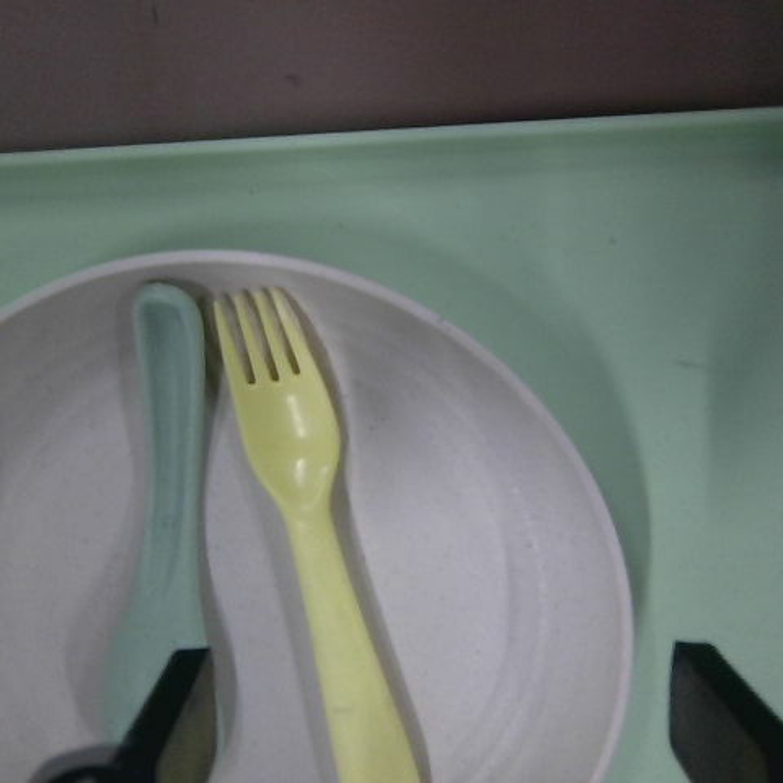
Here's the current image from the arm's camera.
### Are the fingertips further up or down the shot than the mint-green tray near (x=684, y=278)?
Down.

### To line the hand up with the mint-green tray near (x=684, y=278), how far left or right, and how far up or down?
Right by 6.5 cm, then up by 8.4 cm.

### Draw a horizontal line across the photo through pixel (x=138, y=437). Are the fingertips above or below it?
Below.

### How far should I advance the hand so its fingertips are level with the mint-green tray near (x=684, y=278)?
4.4 cm.

